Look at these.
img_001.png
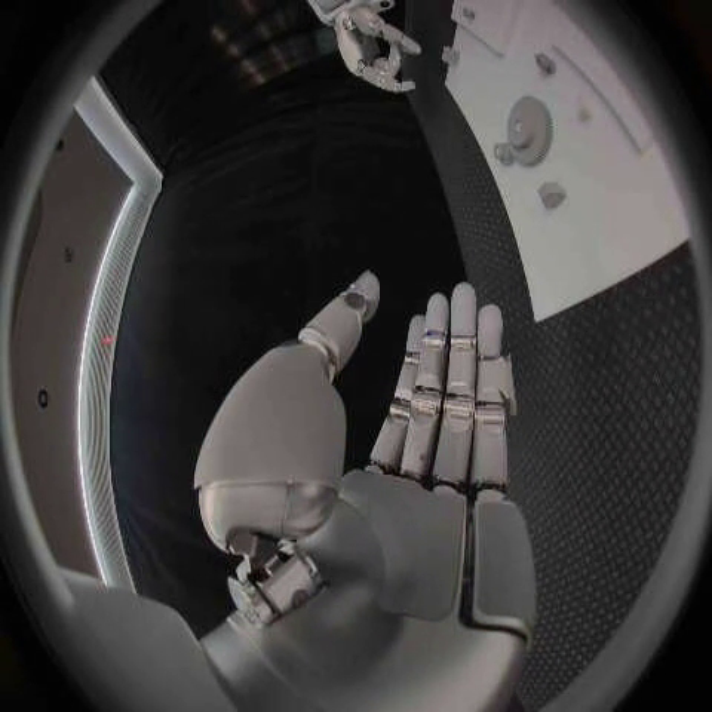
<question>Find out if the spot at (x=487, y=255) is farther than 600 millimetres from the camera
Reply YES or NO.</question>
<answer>NO</answer>
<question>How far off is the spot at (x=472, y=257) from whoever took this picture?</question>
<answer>291 millimetres</answer>
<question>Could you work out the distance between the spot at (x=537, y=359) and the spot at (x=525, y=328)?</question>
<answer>34 millimetres</answer>
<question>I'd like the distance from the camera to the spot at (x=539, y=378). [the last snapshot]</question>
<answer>168 millimetres</answer>
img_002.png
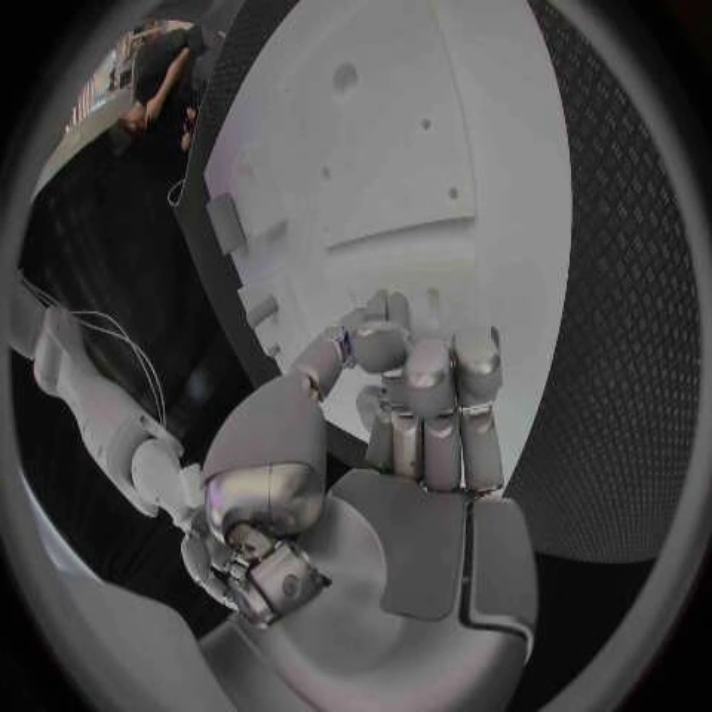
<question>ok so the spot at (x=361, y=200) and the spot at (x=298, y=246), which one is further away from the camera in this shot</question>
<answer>the spot at (x=298, y=246)</answer>
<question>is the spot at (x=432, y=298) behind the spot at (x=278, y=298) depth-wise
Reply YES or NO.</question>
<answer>NO</answer>
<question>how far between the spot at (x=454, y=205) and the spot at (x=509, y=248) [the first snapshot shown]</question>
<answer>174 millimetres</answer>
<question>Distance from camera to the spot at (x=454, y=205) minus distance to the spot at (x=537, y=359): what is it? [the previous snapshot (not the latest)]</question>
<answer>148 millimetres</answer>
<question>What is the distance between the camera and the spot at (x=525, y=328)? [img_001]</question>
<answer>186 millimetres</answer>
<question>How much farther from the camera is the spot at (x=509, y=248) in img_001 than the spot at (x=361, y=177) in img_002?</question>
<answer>95 millimetres</answer>
